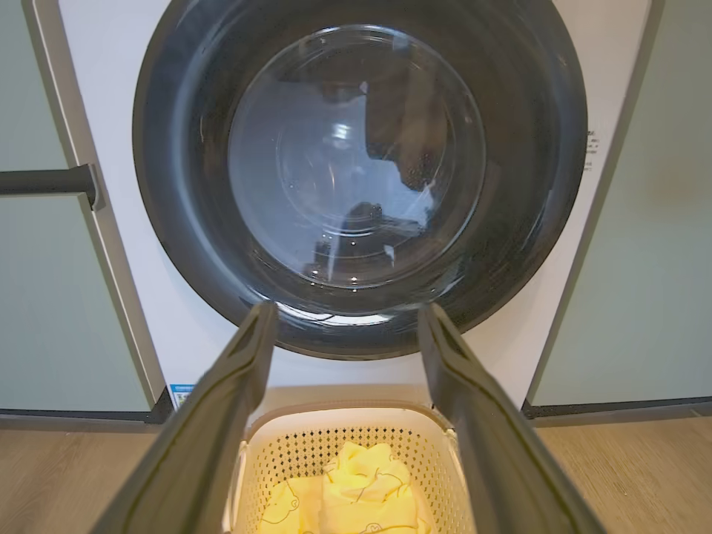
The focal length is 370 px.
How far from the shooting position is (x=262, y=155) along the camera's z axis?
42.0 centimetres

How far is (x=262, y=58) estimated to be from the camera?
36.5 centimetres

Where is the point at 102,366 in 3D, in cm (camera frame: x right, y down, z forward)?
(-39.5, 15.7, 55.4)

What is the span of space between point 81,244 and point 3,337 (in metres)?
0.236

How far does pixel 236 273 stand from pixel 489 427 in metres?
0.429

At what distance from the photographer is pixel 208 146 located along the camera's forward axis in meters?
0.398

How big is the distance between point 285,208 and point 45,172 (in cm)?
28.5

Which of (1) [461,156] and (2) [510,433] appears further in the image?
(1) [461,156]

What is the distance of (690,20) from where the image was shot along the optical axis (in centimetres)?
35.4

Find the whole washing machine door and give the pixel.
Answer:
(354, 162)

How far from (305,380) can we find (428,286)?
25.5 centimetres

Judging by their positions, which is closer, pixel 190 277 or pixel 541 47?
pixel 541 47

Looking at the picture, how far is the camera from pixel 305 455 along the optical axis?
1.843 feet

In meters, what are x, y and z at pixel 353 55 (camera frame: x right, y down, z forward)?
(-0.002, -0.221, 0.373)

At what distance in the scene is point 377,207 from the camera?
1.506 ft

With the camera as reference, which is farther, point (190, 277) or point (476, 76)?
point (190, 277)

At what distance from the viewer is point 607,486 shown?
593mm

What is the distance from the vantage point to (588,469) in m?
0.621
